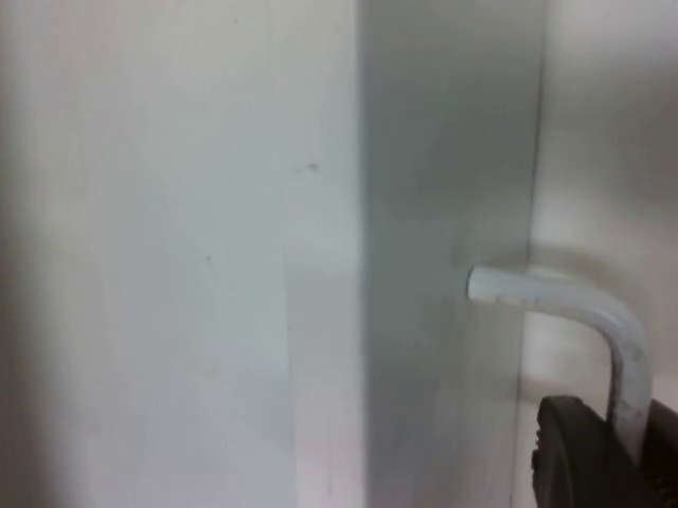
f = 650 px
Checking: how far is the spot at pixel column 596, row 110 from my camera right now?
12.0cm or so.

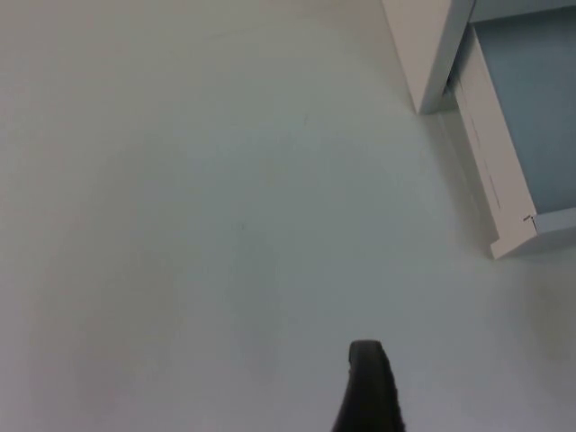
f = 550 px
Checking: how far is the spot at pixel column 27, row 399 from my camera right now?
37.3cm or so.

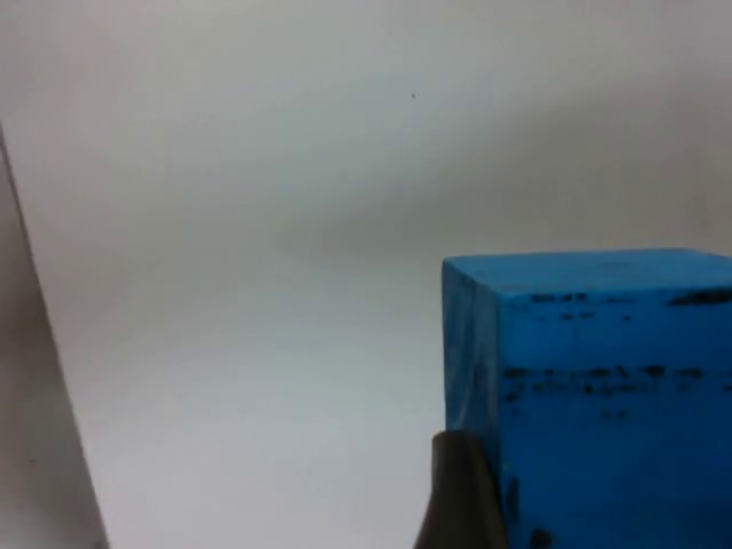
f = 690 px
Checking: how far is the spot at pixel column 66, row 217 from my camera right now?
26.0cm or so.

